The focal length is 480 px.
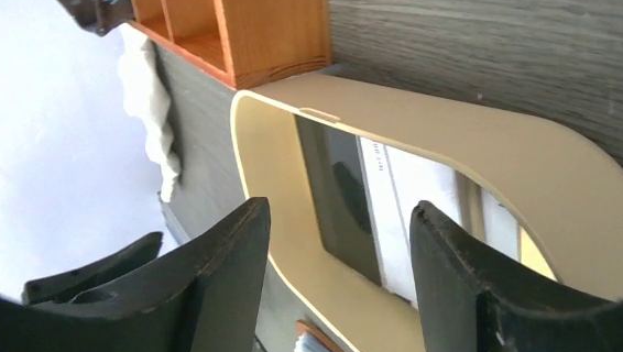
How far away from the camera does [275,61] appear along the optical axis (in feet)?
0.676

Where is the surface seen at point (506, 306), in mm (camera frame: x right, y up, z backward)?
(26, -17, -62)

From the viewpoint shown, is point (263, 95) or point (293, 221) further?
point (293, 221)

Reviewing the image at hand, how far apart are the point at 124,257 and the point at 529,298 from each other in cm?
42.5

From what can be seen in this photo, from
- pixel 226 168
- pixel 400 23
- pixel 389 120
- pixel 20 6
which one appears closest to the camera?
pixel 389 120

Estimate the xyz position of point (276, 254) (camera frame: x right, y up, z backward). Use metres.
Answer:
(-0.017, -0.040, -0.249)

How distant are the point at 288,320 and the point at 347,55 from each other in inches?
11.21

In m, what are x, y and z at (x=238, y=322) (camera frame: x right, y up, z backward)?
(-0.016, -0.032, -0.108)

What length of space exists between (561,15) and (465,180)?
5.7cm

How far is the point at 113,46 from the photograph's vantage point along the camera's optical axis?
2.568 ft

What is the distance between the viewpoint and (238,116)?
0.224 meters

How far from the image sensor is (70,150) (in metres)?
0.815

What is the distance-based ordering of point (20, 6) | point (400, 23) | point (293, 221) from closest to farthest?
point (400, 23)
point (293, 221)
point (20, 6)

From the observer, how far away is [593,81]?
0.365 ft

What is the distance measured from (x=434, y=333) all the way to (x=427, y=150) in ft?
0.141

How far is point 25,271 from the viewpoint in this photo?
33.50 inches

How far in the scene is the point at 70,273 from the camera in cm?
45.2

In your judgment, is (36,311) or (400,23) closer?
(36,311)

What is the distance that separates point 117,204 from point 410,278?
0.798m

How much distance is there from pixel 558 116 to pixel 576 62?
16 millimetres

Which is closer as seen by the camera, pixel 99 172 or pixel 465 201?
pixel 465 201

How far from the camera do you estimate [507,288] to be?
76 mm

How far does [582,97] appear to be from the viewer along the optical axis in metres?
0.115
